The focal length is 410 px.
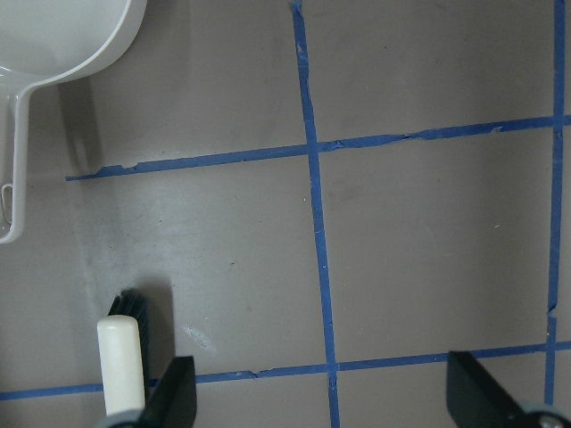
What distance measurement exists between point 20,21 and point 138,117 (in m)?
0.14

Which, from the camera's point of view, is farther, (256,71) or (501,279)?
(501,279)

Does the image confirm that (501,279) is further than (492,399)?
Yes

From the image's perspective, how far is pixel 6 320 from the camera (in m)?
0.46

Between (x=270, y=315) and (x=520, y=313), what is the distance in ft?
0.88

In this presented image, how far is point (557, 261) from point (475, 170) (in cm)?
13.4

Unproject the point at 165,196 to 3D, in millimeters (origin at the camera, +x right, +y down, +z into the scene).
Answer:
(-125, -18, 427)

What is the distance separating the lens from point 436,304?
44.5 centimetres

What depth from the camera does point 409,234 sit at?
431 millimetres

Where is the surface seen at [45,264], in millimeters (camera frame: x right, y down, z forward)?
(-258, 54, 443)

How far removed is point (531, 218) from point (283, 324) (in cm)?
28.1

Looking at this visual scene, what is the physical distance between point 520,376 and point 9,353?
0.57m

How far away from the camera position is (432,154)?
0.41 m

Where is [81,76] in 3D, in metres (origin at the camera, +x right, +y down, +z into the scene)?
(-0.187, -0.126, 0.377)

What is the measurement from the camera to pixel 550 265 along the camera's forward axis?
1.426ft

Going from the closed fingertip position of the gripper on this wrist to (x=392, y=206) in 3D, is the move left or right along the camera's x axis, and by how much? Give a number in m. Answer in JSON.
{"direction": "right", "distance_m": 0.096}

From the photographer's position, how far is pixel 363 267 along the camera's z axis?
0.44 m

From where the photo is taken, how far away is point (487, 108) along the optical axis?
40.5 centimetres

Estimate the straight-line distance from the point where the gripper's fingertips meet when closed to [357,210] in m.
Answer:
0.28

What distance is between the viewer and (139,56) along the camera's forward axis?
402 mm

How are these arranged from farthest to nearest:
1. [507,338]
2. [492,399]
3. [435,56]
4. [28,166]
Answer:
[507,338]
[28,166]
[435,56]
[492,399]

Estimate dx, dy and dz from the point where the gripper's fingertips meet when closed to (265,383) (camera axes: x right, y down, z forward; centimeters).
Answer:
(-3.6, 13.3, 30.4)

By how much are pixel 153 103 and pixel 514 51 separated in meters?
0.35

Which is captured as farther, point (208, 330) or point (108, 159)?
point (208, 330)

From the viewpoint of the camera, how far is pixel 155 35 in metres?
0.40

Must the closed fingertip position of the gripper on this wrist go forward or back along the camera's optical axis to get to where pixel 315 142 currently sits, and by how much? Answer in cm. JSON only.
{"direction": "forward", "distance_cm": 25.4}

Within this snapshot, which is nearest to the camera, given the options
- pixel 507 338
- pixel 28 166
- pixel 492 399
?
pixel 492 399
